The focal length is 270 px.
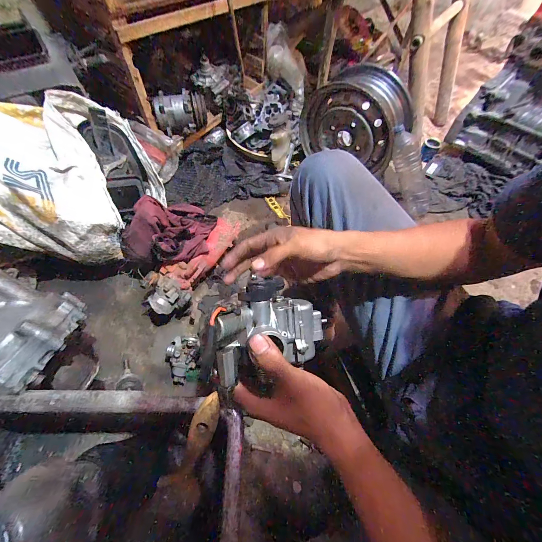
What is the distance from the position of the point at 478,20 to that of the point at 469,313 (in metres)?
2.228

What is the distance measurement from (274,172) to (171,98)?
0.438 m

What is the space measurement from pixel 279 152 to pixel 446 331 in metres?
0.826

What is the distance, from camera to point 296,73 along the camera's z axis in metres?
1.104

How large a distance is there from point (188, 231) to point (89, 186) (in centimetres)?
25.7

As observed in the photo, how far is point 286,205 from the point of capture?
999 millimetres

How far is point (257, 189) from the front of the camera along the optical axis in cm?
101.3

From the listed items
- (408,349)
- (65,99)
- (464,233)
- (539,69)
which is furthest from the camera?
(539,69)

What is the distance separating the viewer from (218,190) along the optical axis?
3.388 feet

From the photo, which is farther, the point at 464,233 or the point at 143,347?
the point at 143,347

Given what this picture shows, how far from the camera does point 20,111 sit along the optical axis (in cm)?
65.2

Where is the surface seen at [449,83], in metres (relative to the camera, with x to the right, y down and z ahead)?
(0.775, -0.813, 1.158)

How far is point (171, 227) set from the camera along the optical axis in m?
0.742

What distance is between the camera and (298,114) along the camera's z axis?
3.790 feet

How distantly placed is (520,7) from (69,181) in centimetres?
253.3

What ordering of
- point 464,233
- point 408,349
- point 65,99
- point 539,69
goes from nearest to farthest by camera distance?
point 464,233, point 408,349, point 65,99, point 539,69

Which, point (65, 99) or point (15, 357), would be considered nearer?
point (15, 357)

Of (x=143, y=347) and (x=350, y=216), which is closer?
(x=350, y=216)

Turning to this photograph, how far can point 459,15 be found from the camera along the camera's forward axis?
3.132 feet

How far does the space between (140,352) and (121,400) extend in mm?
548

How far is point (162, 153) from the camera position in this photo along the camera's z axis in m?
0.974

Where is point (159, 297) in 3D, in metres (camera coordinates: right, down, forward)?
(-0.292, 0.069, 0.697)

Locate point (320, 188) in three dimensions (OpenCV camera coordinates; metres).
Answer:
(0.079, -0.131, 0.422)
